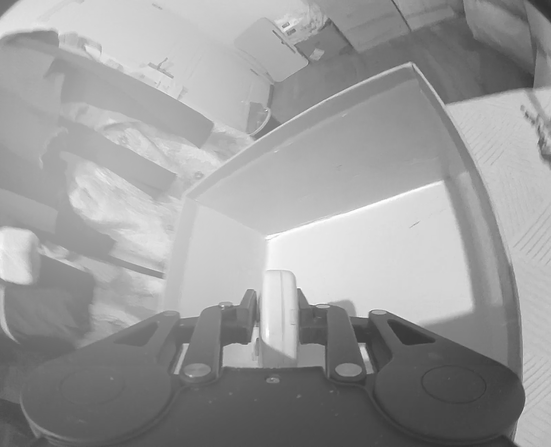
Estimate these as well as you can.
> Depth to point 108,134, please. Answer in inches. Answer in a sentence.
It's about 29.9 inches away.
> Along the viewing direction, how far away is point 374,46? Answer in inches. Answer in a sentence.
Point 374,46 sits about 52.1 inches away.
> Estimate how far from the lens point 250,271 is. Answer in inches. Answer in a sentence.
Point 250,271 sits about 9.7 inches away.
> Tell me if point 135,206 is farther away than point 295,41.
No.
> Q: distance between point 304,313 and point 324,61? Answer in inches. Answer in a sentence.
It's about 85.1 inches.
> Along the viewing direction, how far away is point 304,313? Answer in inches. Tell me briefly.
Roughly 4.1 inches from the viewpoint.
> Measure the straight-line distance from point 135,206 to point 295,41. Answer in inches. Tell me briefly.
Just about 68.1 inches.
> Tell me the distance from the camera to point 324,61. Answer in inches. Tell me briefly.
Roughly 65.4 inches.
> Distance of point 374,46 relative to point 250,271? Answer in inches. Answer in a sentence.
The distance is about 75.1 inches.
